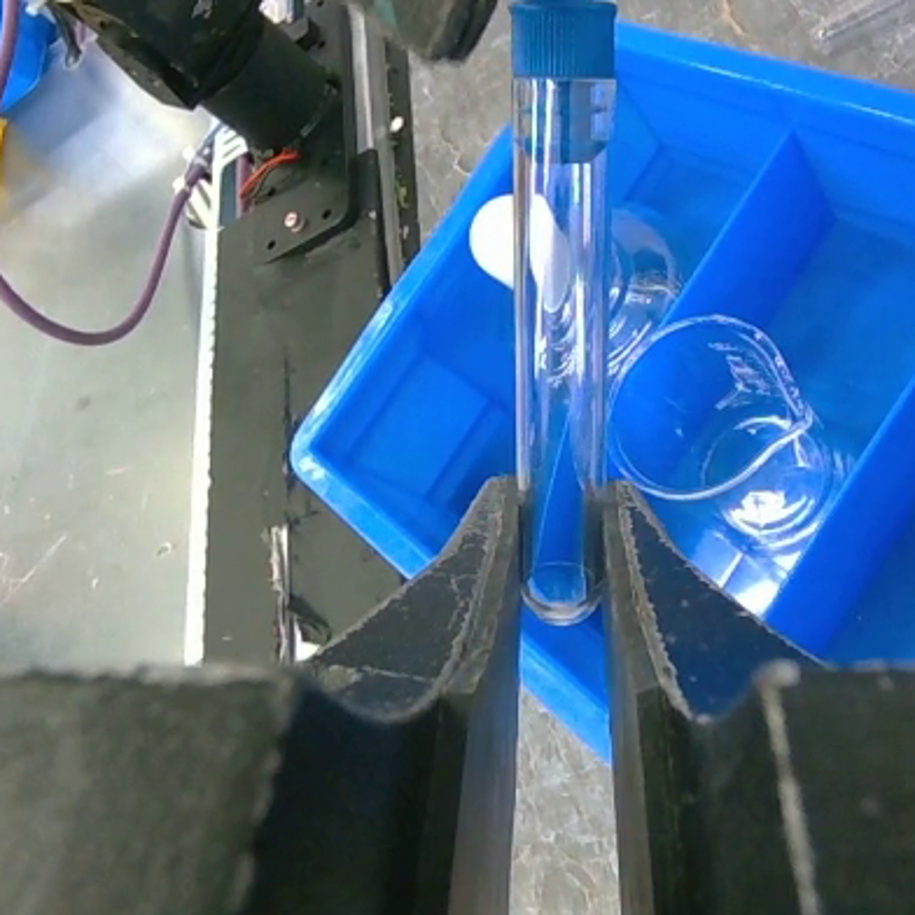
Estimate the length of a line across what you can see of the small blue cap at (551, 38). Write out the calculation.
True size ≈ 1.2 cm
Edge pixels: (512, 38), (612, 38)
Size in the image = 612 - 512 = 100 px
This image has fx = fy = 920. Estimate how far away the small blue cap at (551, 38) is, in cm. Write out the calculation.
Depth = focal length · true size / size in the image = 920 · 1.2 / 100 = 11.0 cm
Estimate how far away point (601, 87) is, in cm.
10.9
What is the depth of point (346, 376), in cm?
32.7
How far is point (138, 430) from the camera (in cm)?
51.5
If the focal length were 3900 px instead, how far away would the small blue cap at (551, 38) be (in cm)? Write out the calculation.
Depth = focal length · true size / size in the image = 3900 · 1.2 / 100 = 46.8 cm
